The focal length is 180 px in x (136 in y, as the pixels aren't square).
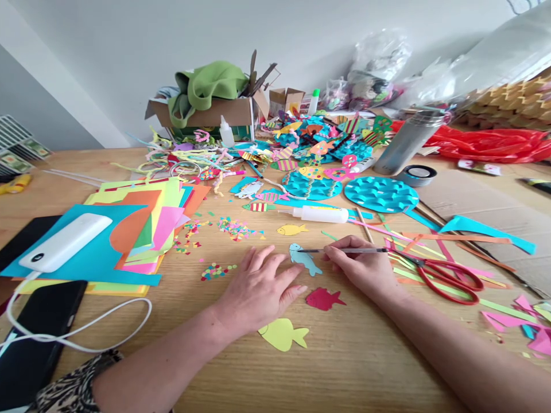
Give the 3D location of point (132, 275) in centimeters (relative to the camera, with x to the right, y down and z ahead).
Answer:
(-24.9, 16.1, 28.6)

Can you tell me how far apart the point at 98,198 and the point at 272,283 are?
51.4cm

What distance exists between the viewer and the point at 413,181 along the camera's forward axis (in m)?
0.460

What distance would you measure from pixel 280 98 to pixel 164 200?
0.715 meters

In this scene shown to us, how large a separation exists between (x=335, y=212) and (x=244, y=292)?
24.8 centimetres

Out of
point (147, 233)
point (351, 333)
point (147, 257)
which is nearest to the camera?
point (351, 333)

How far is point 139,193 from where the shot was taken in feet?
1.379

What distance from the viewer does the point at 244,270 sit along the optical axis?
0.276 meters

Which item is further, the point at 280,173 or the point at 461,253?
the point at 280,173

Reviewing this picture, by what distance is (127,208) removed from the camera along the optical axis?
1.268ft

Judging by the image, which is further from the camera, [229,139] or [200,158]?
[229,139]

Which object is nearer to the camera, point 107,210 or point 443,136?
point 107,210

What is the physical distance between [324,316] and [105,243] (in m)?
0.427

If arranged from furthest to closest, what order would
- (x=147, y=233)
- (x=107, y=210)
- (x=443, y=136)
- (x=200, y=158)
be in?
(x=443, y=136) → (x=200, y=158) → (x=107, y=210) → (x=147, y=233)

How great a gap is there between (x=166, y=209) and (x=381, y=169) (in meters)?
0.563

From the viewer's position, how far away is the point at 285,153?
45.2 centimetres

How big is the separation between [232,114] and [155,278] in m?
0.603

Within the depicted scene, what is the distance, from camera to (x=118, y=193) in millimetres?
424

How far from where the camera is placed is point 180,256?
12.60 inches

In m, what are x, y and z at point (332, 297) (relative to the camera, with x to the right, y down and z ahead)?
(0.084, 0.181, 0.282)

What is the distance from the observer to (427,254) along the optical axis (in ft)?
1.139

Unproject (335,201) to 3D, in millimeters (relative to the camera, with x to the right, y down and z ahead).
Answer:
(136, -16, 435)

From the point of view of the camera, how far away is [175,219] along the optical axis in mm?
374
